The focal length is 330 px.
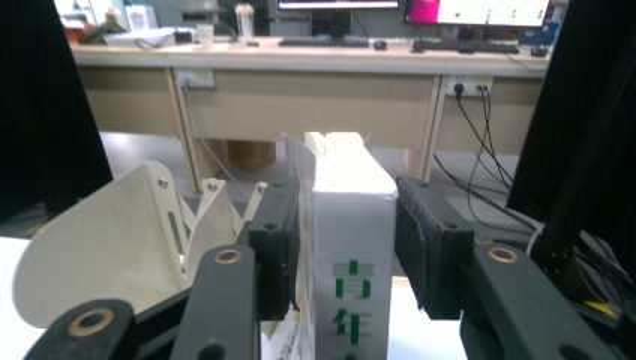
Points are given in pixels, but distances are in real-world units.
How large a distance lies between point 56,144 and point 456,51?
1714 mm

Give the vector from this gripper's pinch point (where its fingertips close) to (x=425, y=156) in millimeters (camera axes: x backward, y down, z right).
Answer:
(-1397, -118, 488)

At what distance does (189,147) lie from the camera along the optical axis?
1657 mm

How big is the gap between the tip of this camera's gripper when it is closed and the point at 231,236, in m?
0.235

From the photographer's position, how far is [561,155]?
3.699ft

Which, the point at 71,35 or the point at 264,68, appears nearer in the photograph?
the point at 264,68

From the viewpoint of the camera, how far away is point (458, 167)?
6.524ft

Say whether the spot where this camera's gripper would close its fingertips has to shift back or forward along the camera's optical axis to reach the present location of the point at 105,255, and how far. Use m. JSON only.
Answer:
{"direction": "forward", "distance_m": 0.148}

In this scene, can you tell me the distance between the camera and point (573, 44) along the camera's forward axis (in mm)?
964

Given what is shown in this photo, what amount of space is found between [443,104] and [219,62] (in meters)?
0.975

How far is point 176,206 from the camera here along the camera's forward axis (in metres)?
0.317

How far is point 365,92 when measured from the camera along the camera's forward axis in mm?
1393

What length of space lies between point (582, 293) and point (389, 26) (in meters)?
1.525

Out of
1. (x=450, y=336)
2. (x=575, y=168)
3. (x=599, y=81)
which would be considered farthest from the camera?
(x=575, y=168)

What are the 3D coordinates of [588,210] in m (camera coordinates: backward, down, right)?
(-1.116, 0.103, 0.934)

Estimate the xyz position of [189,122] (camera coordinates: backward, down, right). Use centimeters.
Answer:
(-158.9, -28.6, -62.5)

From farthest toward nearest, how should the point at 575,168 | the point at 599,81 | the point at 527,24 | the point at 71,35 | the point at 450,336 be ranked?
the point at 71,35 → the point at 527,24 → the point at 575,168 → the point at 599,81 → the point at 450,336

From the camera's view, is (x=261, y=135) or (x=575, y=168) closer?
(x=575, y=168)

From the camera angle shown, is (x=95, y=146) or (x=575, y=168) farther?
(x=95, y=146)

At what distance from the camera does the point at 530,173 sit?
4.023 ft

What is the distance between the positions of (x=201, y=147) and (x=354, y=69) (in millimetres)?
900

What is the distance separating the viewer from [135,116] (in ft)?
5.304

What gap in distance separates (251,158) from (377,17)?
106.9 centimetres

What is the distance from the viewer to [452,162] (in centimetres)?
203.4

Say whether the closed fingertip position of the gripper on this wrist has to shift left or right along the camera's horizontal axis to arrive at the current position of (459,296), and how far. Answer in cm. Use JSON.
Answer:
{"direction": "right", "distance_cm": 2.3}

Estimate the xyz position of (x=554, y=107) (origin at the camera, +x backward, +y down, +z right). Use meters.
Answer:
(-1.065, -0.242, 0.778)

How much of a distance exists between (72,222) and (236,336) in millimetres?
240
